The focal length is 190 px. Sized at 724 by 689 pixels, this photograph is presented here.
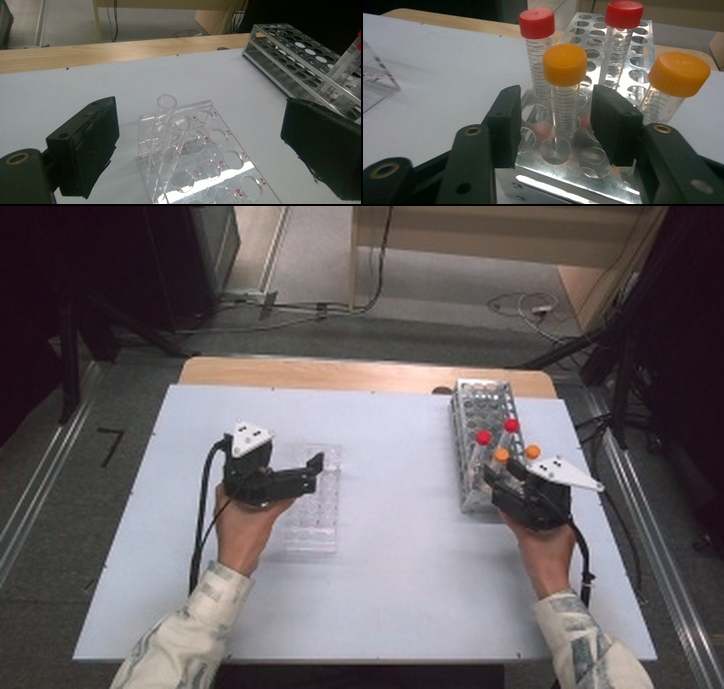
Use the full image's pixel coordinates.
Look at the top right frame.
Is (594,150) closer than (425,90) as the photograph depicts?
Yes

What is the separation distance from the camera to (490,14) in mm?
1400

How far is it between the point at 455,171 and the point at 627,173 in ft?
0.291

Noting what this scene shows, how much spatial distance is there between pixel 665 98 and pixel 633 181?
47 millimetres

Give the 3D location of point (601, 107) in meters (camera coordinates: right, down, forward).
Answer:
(0.028, 0.002, 0.090)

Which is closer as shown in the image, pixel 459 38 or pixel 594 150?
pixel 594 150

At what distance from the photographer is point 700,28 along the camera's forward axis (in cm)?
118.7

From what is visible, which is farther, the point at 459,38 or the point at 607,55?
the point at 459,38

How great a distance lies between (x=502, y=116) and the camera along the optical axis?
0.076 m

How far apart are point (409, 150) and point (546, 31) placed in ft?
0.627

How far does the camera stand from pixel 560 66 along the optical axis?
8.1 centimetres

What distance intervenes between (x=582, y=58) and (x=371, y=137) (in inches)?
9.82

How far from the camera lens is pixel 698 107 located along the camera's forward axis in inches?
9.32

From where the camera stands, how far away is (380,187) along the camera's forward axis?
1.94 inches

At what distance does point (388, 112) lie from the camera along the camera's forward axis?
23.0 cm

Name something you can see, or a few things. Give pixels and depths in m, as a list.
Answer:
- metal rack (601, 170): 0.104 m
- orange-capped tube (565, 90): 0.085 m

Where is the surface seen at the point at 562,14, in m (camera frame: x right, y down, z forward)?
(0.240, -1.078, 2.237)

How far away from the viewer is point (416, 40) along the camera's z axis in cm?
36.0
